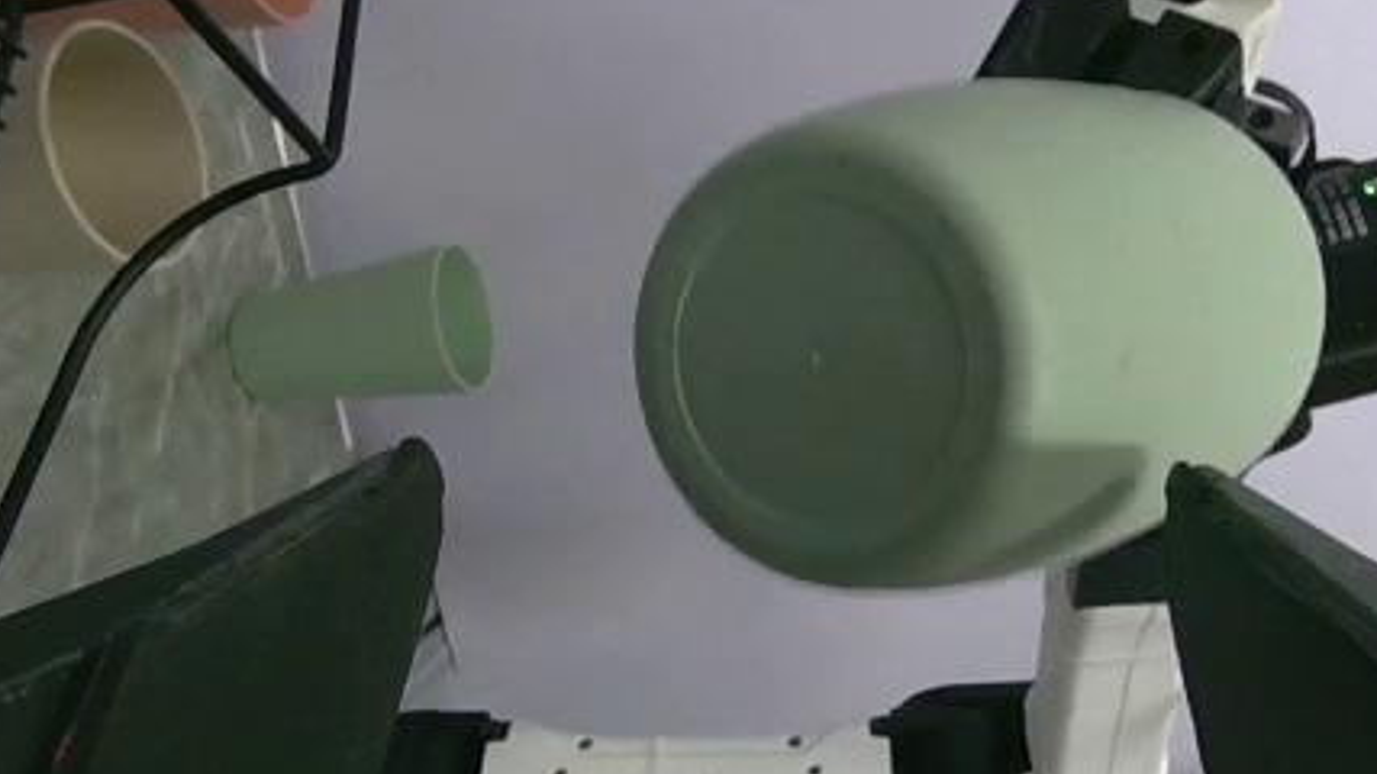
The span of the green tumbler at pixel (404, 324) along its longest direction is 5.6 inches.
Measured from the camera, the closer of the green tumbler at pixel (404, 324) and the beige cup at pixel (101, 159) is the beige cup.
Measured across, the green tumbler at pixel (404, 324) comes to 2.8 inches.
